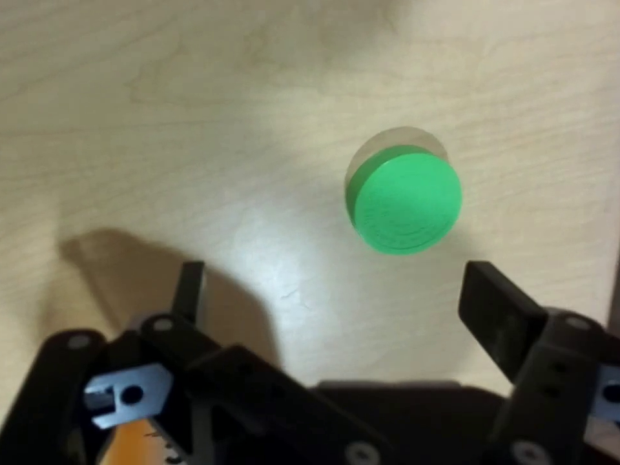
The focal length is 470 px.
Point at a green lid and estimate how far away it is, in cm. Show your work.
Pixel: (403, 192)
Endpoints: (364, 239), (443, 160)
Span in pixels = sqrt((443 - 364)^2 + (239 - 160)^2) = 112 px
Actual span: about 6.7 cm
Distance from the camera = focal length * actual span / span in pixels = 470 * 6.7 / 112 = 28.1 cm
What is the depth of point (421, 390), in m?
0.097
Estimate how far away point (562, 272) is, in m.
0.356
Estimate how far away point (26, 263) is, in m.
0.304
